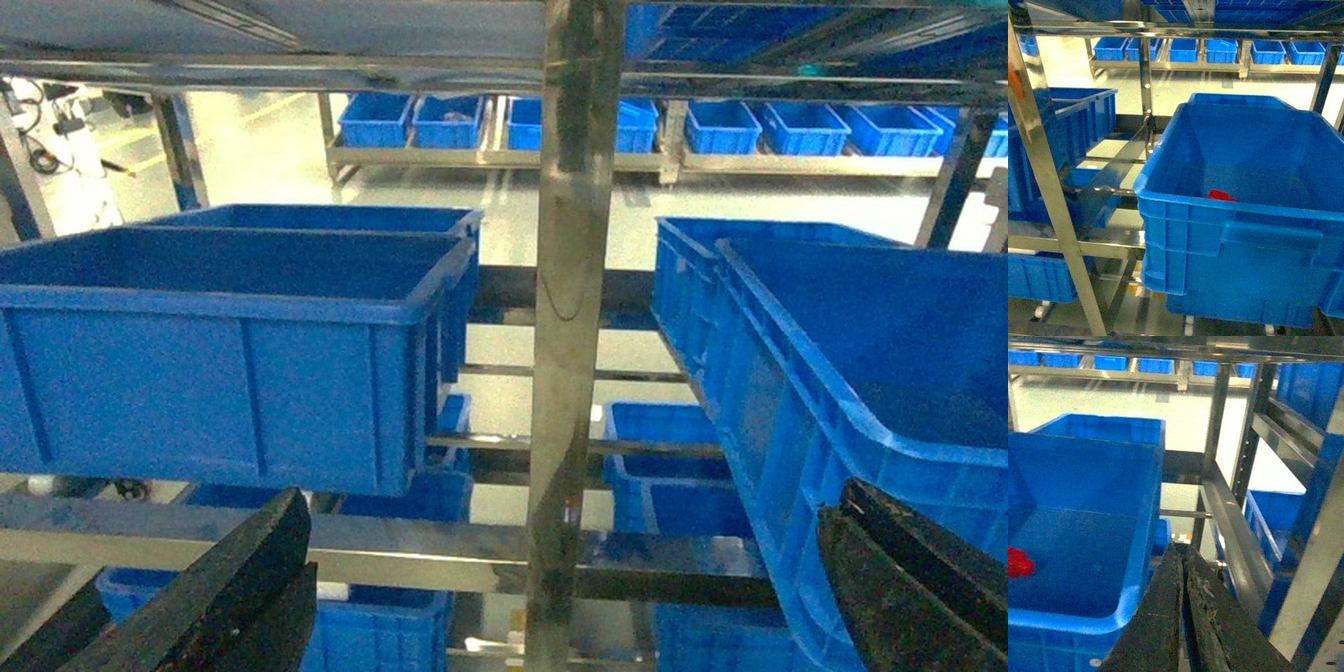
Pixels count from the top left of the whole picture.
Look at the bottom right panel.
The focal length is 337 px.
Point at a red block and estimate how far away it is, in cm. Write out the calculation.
Position in the image: (1014, 561)
Edge pixels: (1009, 577), (1018, 549)
Span in pixels = √((1018 - 1009)² + (577 - 549)²) = 29 px
Actual span ≈ 4.4 cm
Distance from the camera = focal length × actual span / span in pixels = 337 × 4.4 / 29 = 51.1 cm
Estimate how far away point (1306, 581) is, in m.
0.351
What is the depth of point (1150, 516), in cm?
41.9
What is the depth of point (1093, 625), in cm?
25.8
